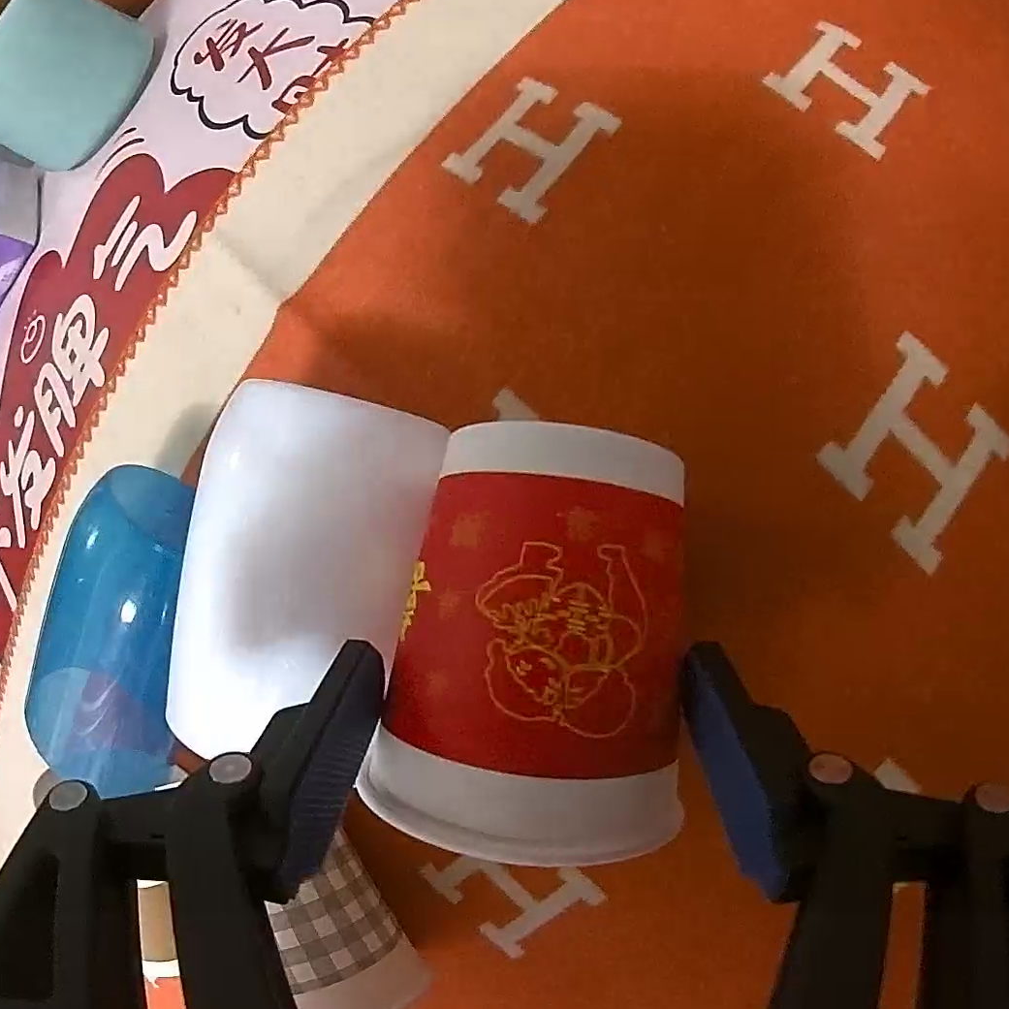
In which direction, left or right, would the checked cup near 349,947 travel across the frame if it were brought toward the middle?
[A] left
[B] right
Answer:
[B]
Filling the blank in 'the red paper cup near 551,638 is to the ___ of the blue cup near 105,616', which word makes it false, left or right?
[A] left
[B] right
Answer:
[A]
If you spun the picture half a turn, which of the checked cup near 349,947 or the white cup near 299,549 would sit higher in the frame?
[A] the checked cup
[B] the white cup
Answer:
[A]
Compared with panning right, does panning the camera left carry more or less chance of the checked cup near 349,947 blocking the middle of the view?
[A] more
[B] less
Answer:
[A]
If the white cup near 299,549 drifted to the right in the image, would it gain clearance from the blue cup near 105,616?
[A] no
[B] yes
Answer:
[B]
